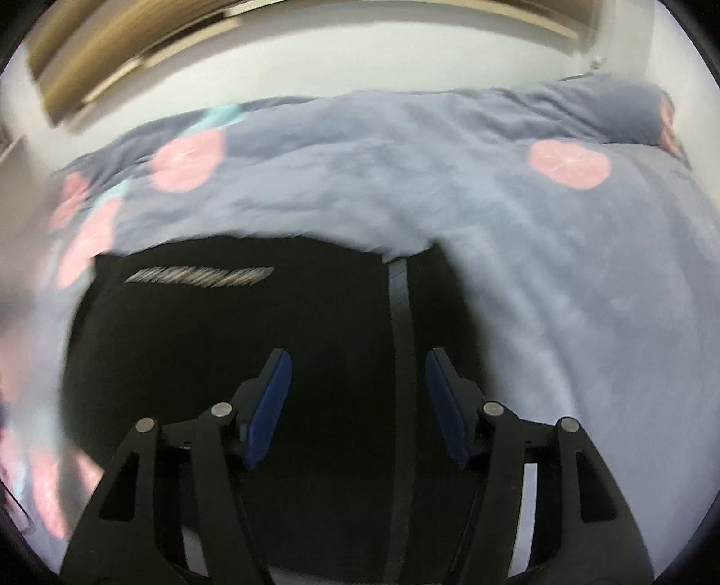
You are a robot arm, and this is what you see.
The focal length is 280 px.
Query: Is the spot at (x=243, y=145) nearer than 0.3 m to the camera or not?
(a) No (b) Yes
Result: a
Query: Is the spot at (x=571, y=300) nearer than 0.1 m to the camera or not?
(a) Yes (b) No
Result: b
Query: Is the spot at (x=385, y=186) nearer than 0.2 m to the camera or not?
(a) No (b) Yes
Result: a
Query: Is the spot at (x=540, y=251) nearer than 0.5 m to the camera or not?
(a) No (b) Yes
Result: b
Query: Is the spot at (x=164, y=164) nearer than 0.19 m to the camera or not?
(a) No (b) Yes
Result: a
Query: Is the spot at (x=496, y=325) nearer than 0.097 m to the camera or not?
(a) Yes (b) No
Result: b
